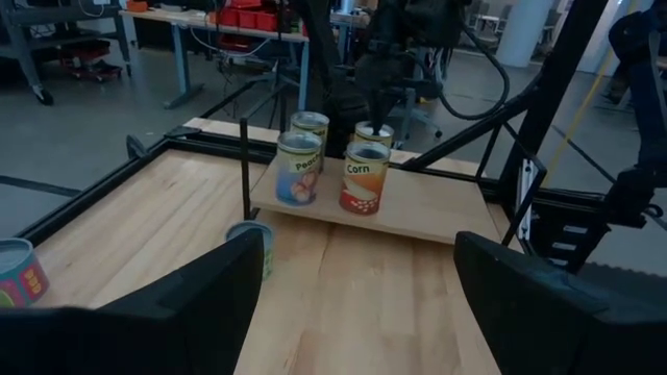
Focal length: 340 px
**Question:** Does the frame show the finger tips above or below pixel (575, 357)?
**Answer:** Above.

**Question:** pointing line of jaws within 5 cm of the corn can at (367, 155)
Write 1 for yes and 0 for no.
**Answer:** 0

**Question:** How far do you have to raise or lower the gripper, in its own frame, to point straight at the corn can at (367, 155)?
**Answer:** 6.6 cm down.

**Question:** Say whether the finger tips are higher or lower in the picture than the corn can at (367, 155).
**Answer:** Lower.

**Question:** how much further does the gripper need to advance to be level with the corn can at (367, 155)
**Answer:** 39.0 cm.

